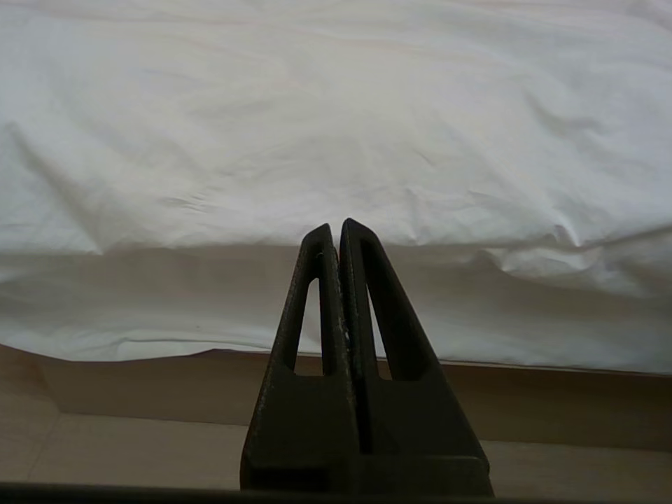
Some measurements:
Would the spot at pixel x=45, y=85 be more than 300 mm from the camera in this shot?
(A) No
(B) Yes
(B)

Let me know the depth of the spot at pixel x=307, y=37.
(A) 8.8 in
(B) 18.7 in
(B)

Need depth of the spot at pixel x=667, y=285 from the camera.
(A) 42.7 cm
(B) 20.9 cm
(A)

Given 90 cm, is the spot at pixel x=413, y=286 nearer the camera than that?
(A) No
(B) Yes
(B)

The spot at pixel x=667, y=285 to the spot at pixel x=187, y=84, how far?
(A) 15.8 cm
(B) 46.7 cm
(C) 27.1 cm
(B)

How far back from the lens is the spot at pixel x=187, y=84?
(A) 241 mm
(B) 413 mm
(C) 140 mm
(B)

